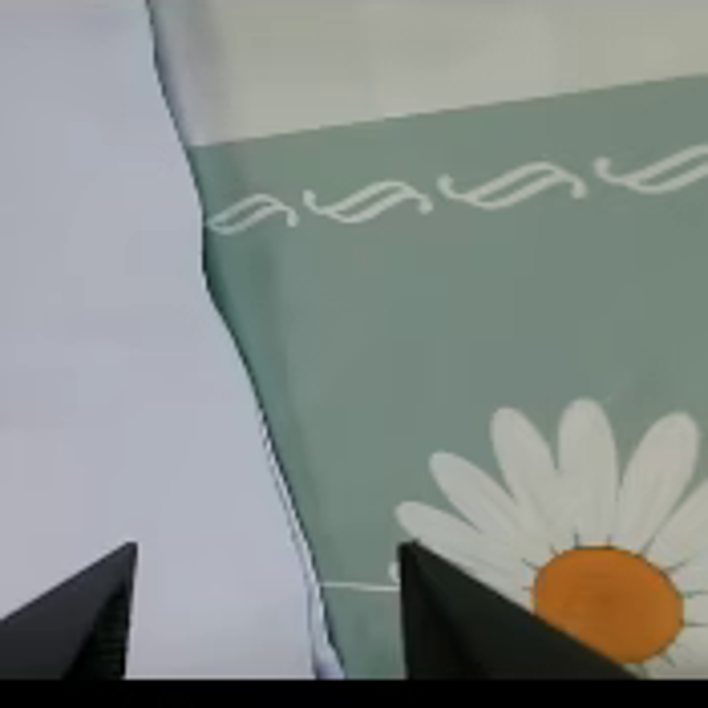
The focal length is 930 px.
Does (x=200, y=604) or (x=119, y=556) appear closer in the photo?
(x=119, y=556)

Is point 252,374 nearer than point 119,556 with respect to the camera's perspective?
No

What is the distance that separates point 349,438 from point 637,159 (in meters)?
0.111

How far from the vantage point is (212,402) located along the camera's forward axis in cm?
29.2

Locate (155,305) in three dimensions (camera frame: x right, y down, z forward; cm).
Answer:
(-6.2, -1.5, 28.6)

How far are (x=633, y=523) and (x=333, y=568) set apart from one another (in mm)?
95

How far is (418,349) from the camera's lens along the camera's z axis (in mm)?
264

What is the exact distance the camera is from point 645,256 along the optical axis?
9.32 inches

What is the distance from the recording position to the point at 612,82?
0.737 feet

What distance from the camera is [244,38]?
0.246 meters

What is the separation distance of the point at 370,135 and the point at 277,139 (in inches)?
1.03

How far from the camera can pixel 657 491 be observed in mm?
257

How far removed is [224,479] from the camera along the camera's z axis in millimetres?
301

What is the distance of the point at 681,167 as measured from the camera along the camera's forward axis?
227mm

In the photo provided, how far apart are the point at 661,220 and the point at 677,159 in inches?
0.57

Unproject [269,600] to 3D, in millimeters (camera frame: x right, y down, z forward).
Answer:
(-29, 85, 314)

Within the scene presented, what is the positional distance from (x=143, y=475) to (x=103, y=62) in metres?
0.134

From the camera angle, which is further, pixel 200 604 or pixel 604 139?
pixel 200 604

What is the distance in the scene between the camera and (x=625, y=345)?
0.807 ft

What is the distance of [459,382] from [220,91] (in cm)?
10.4

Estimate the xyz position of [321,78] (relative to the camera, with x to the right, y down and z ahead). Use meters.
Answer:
(-0.009, -0.071, 0.244)
